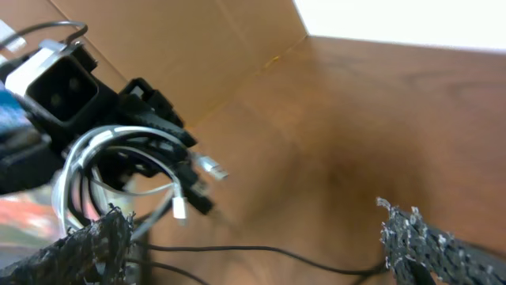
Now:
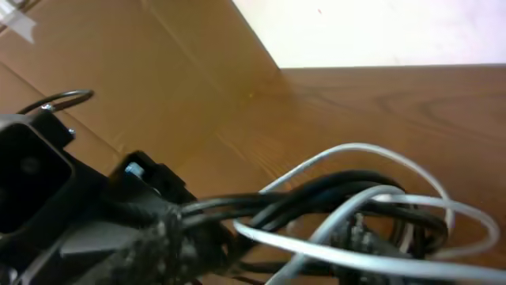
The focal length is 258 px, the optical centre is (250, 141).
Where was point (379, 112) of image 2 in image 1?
[407, 89]
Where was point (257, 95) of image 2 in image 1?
[282, 59]
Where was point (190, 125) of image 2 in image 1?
[212, 81]
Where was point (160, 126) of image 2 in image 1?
[183, 78]
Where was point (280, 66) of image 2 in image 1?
[310, 33]
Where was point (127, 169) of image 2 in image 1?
moved
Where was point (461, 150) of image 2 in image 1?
[483, 135]
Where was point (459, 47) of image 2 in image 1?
out of view
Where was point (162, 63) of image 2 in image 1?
[192, 14]
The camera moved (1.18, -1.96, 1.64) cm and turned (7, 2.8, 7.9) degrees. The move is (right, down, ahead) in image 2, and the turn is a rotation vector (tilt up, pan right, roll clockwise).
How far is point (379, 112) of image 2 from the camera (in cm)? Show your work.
Same point in image 1: (407, 89)
Lens distortion: small
With the camera's turn undone = (407, 89) rotated by (-7, -2.8, -7.9) degrees = (381, 103)
Disparity in y = 103 - 112 = -9 px, too small to triangulate
Depth ≈ 47.9 cm
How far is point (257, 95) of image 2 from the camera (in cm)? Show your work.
Same point in image 1: (282, 59)
Lens distortion: small
With the camera's turn undone = (282, 59) rotated by (-7, -2.8, -7.9) degrees = (259, 90)
Disparity in y = 90 - 95 = -5 px, too small to triangulate
Depth ≈ 91.3 cm
